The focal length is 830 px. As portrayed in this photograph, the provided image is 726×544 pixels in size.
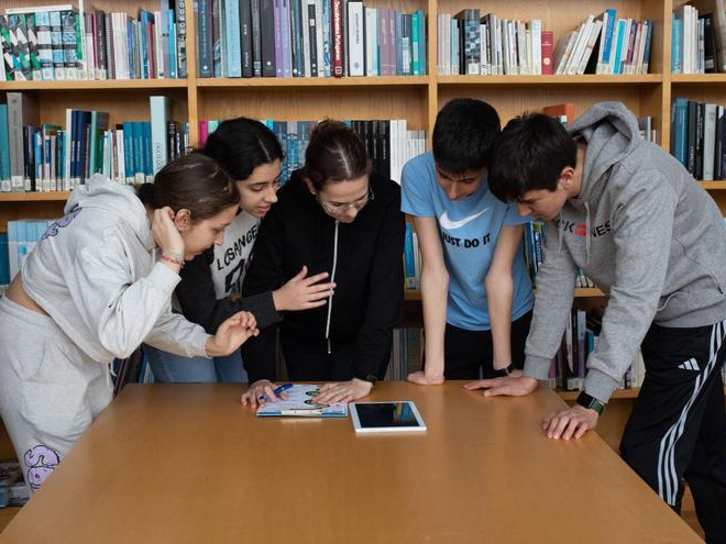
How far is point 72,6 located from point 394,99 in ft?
4.15

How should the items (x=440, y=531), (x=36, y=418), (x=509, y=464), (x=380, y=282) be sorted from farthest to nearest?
(x=380, y=282) → (x=36, y=418) → (x=509, y=464) → (x=440, y=531)

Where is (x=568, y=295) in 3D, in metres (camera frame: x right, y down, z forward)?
(0.51, 0.06, 2.06)

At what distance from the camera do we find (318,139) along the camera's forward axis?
2.03 metres

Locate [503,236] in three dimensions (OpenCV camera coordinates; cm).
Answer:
(36, -9, 213)

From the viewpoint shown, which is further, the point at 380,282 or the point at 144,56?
the point at 144,56

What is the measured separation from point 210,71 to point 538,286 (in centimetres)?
159

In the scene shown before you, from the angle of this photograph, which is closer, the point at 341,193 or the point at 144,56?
the point at 341,193

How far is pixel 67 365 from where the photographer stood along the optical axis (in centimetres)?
184

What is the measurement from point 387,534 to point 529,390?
34.9 inches

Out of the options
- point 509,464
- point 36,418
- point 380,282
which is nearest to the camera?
point 509,464

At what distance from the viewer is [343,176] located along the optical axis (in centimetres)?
197

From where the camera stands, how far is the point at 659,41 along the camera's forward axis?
3117 millimetres

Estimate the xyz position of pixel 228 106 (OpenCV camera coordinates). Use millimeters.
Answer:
(-541, -667, 3344)

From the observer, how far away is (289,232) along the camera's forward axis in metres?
2.22

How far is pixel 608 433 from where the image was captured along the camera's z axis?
3.56 metres

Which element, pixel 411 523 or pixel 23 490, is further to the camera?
pixel 23 490

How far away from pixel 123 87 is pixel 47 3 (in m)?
0.56

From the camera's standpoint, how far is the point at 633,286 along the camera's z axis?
69.1 inches

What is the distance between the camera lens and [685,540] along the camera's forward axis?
46.8 inches

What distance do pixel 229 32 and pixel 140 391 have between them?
152 cm

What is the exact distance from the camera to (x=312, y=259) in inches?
87.9

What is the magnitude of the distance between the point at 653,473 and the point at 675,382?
22 centimetres
